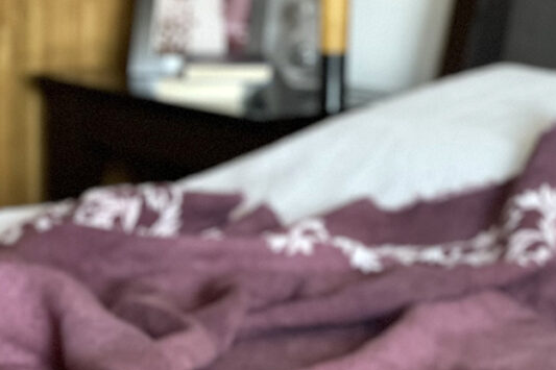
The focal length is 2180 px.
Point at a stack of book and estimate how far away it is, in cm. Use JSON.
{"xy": [212, 84], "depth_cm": 378.1}
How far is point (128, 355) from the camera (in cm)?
249.3
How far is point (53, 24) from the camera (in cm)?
403.1
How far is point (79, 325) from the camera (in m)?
2.556
